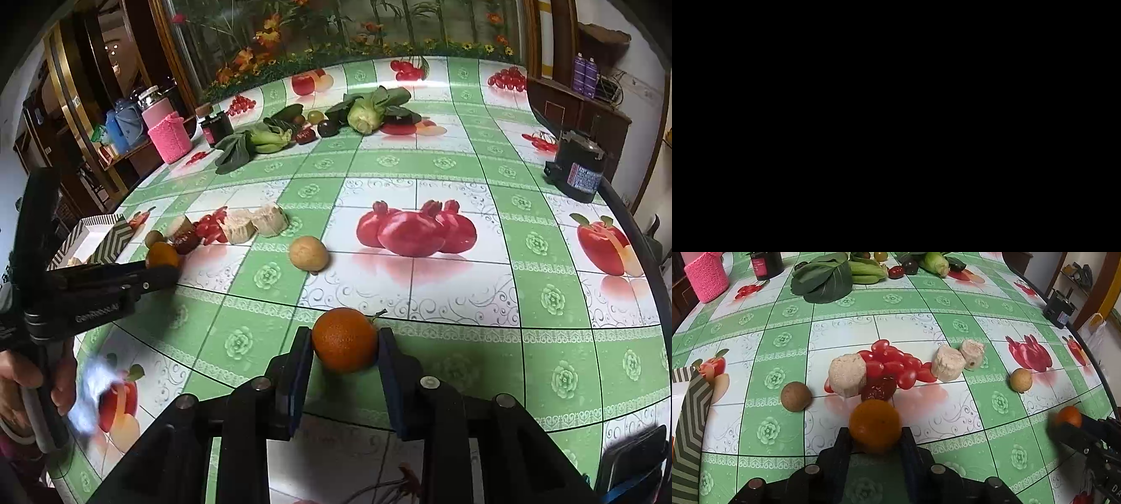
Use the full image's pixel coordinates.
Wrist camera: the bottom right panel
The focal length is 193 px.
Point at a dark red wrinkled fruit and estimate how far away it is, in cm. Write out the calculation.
Position in the image: (878, 388)
Edges: (862, 388), (896, 388)
Span in the image = 896 - 862 = 34 px
True span ~ 2.4 cm
Distance = focal length * true span / span in the image = 193 * 2.4 / 34 = 13.6 cm
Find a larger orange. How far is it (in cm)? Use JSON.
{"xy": [875, 425], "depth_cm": 10.5}
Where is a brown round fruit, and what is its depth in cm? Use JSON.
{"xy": [795, 396], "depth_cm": 12.6}
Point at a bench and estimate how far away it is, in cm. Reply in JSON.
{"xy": [946, 316], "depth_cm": 20.5}
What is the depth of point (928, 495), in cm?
6.8
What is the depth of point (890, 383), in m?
0.138
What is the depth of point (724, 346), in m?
0.178
